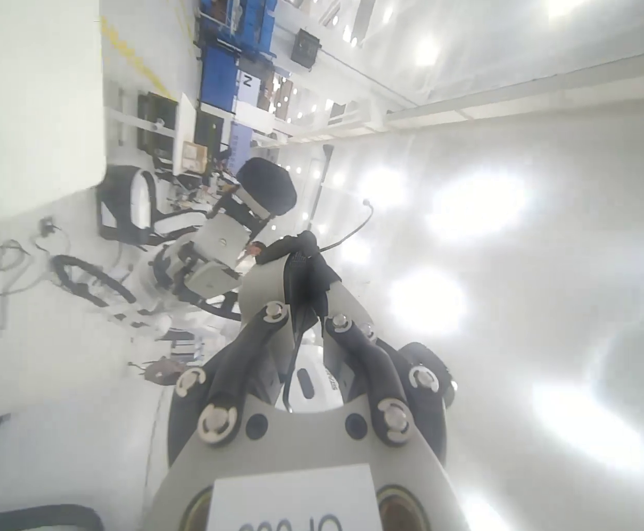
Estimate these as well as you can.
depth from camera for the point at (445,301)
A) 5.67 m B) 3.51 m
B
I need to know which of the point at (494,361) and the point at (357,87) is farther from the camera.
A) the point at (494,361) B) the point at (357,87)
B
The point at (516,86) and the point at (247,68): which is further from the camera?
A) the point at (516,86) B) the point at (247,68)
B
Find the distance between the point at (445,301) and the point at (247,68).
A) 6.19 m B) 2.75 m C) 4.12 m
A
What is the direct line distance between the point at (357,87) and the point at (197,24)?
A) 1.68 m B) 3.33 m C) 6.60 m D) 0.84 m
B
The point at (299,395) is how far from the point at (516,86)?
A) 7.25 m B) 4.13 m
B
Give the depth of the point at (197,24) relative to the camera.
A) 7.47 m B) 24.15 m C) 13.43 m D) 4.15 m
D
